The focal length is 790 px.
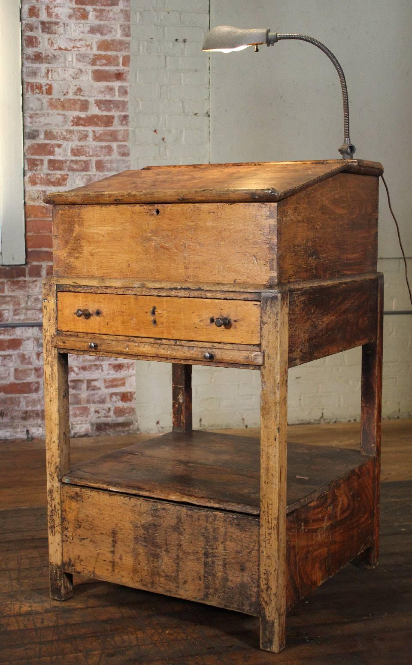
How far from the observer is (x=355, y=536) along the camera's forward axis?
2.38 metres

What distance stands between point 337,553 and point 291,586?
27 cm

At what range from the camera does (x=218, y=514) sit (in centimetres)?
203

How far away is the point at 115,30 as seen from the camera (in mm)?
3949

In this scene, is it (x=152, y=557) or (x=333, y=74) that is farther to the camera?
(x=333, y=74)

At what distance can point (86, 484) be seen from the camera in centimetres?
223

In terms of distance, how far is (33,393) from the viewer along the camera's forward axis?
13.3ft

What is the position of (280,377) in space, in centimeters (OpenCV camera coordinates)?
(18, 11, 189)

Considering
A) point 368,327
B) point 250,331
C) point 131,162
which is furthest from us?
point 131,162

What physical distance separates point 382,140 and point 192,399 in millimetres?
1722

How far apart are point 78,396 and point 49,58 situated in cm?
170

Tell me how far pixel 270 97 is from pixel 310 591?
2.74m

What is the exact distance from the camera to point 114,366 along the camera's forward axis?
4.11 m

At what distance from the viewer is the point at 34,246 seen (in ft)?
13.0

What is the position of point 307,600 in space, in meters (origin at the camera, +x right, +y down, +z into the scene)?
(0.29, 0.77, 2.29)

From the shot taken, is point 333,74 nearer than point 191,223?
No

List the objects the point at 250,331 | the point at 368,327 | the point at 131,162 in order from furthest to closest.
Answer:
the point at 131,162, the point at 368,327, the point at 250,331

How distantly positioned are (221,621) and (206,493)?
1.19 feet

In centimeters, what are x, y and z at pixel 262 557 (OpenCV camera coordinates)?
(14, 56, 196)

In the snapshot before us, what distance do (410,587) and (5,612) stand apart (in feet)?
3.85

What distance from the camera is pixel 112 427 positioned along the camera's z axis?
4.15 m

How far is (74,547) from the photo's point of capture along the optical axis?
89.0 inches
